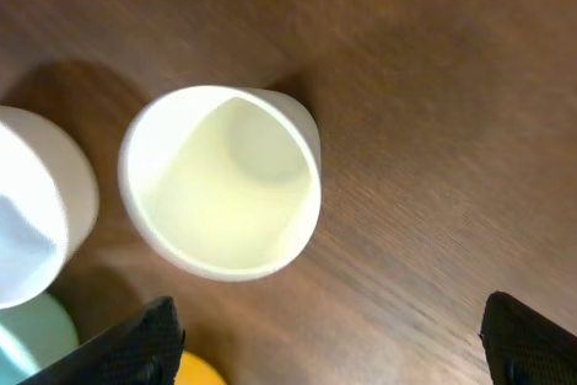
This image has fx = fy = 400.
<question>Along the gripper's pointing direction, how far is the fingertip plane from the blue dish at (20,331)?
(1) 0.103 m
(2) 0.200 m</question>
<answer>1</answer>
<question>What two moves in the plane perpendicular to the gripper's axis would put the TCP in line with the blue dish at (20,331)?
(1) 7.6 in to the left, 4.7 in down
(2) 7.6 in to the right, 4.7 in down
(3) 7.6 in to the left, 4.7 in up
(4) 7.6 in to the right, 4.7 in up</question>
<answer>1</answer>
